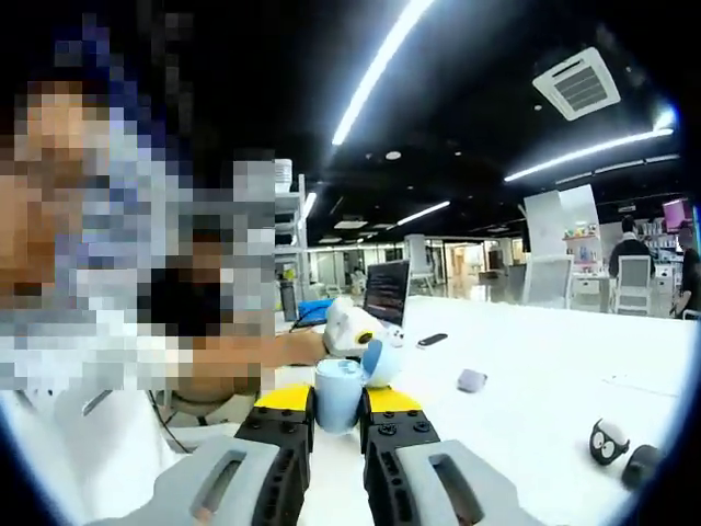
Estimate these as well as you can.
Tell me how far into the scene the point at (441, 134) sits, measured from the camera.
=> 233.5 centimeters.
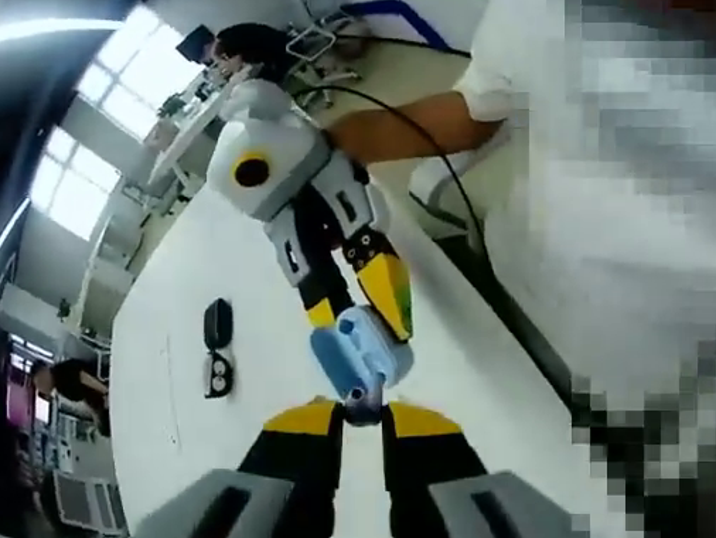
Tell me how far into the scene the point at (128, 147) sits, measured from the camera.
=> 326.1 centimeters.
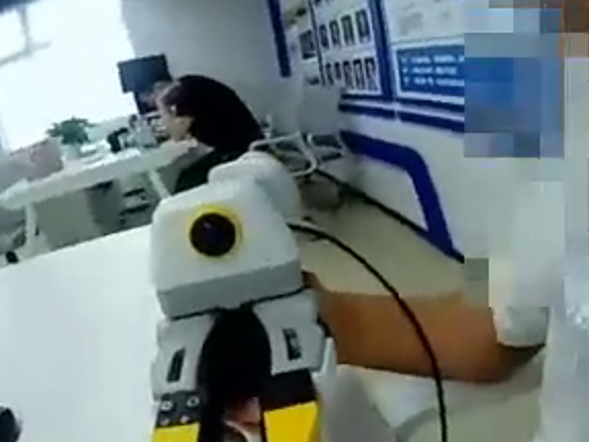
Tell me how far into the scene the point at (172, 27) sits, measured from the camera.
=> 413.4 centimeters.
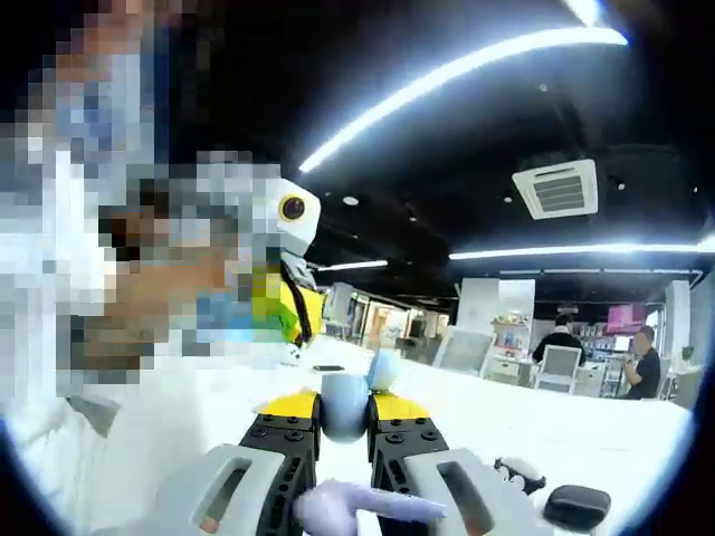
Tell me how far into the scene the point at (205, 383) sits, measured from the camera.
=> 33.2 centimeters.
